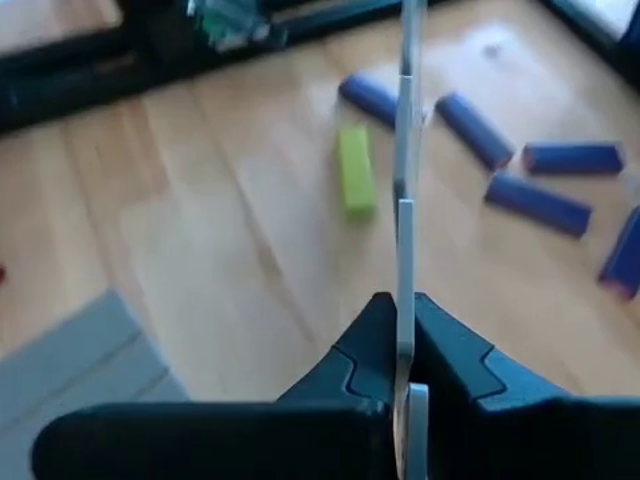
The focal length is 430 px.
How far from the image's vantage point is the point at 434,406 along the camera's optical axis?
0.074 meters

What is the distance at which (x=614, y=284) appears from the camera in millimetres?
276

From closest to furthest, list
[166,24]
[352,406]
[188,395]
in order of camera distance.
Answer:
1. [352,406]
2. [188,395]
3. [166,24]

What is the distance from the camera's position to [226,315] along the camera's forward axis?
0.944 feet

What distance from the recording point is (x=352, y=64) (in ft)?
1.303

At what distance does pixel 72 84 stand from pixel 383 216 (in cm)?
27.9

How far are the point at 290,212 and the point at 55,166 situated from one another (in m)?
0.189

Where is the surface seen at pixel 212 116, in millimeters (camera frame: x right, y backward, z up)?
(-89, -372, 104)

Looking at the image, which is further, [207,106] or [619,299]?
[207,106]

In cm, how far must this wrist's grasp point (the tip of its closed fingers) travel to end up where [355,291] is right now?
18.4

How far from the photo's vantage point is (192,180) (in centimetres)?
34.0

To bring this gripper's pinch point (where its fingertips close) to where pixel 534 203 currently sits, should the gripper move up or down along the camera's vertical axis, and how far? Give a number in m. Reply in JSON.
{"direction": "up", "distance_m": 0.046}

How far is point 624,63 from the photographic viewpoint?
0.371 metres

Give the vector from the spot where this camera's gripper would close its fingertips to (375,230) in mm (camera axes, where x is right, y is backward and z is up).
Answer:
(20, -205, 26)

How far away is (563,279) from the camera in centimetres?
28.7

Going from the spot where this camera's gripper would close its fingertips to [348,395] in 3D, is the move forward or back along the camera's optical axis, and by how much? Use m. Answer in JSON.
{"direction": "back", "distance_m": 0.049}

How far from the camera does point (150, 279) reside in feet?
0.993

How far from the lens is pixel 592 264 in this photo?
29.1 cm

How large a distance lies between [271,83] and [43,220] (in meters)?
0.209

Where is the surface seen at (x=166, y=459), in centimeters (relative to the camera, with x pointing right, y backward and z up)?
(-1.3, -3.7, -1.8)

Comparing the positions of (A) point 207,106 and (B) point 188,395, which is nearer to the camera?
(B) point 188,395

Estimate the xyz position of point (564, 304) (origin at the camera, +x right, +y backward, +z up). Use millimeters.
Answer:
(167, -278, -44)

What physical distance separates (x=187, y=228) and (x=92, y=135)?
0.127 meters

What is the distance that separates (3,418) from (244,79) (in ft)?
0.986

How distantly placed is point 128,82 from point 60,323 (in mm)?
207

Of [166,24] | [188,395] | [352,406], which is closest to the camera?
[352,406]

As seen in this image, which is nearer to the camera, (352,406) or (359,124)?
(352,406)
